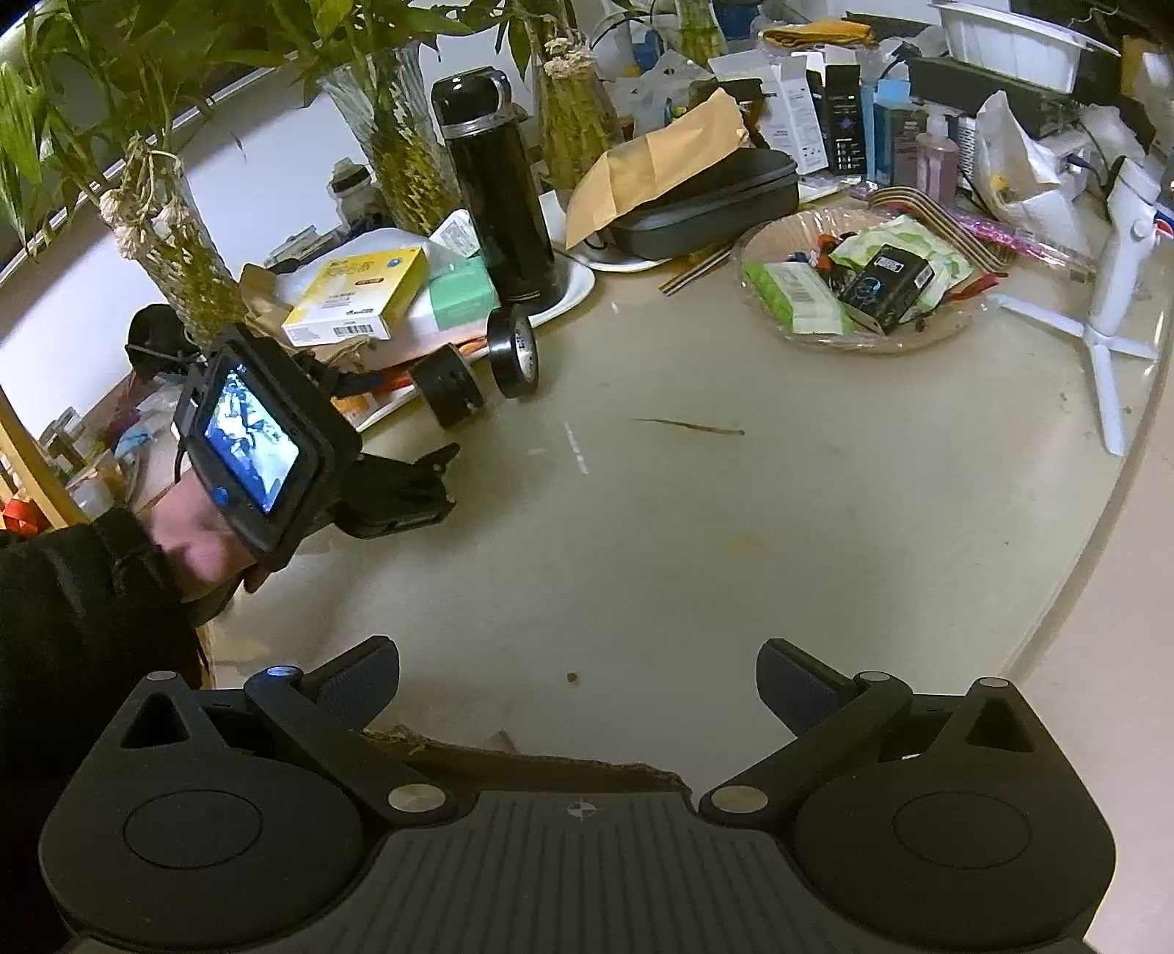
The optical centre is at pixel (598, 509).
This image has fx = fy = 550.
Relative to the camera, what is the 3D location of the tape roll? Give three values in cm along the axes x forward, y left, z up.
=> 38.1, 4.9, 11.3
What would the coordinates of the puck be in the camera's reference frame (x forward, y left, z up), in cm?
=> 39.0, 9.8, 9.1
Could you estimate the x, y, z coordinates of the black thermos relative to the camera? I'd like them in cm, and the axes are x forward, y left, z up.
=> 42.3, 7.1, 25.6
